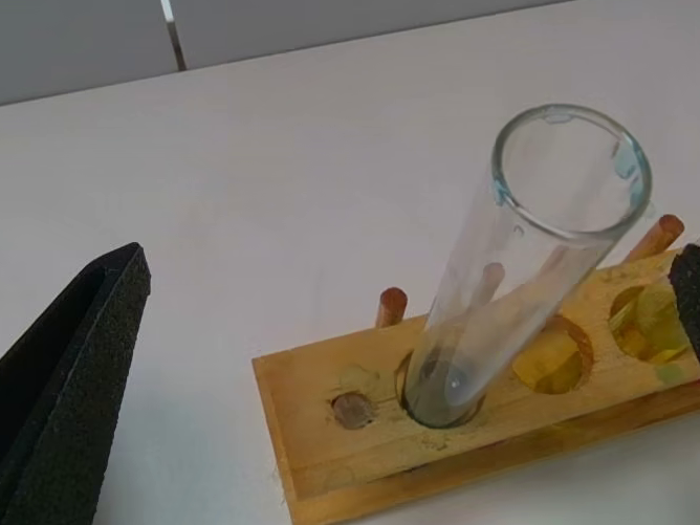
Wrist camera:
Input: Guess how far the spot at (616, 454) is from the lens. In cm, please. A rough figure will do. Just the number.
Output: 25
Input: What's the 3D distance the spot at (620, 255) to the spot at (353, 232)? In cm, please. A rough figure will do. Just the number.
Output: 11
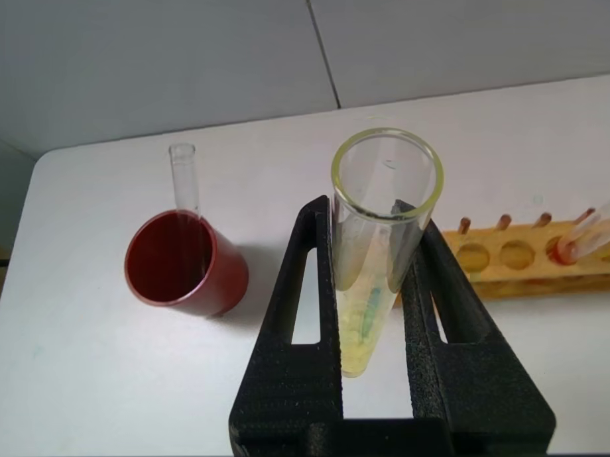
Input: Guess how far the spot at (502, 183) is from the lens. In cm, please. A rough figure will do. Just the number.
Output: 40
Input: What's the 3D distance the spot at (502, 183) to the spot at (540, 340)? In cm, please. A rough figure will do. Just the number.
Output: 15
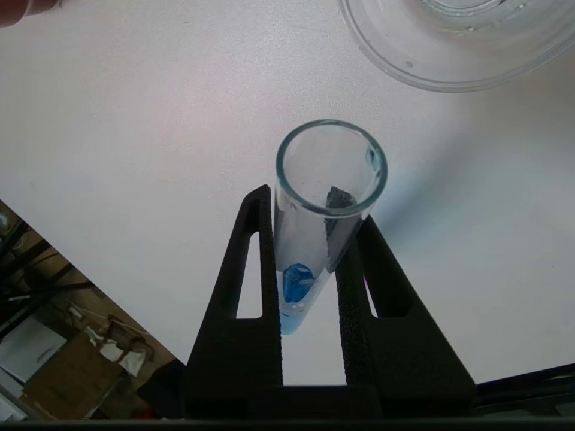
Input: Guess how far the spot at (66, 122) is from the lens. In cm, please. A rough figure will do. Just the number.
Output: 29
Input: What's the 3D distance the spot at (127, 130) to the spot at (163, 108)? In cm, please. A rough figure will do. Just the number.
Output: 4
